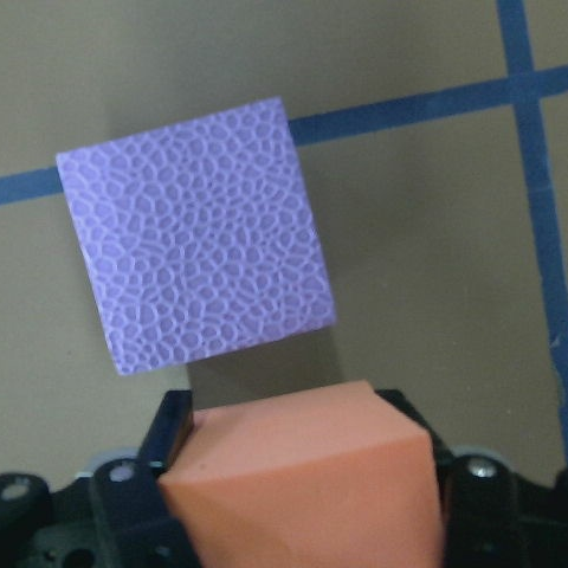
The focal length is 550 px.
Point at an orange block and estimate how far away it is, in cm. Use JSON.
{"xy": [315, 478], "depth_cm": 10.4}
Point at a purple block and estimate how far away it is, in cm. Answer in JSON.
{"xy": [192, 213], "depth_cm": 13.7}
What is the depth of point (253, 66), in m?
0.197
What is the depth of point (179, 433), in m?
0.122
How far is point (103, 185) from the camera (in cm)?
13.6
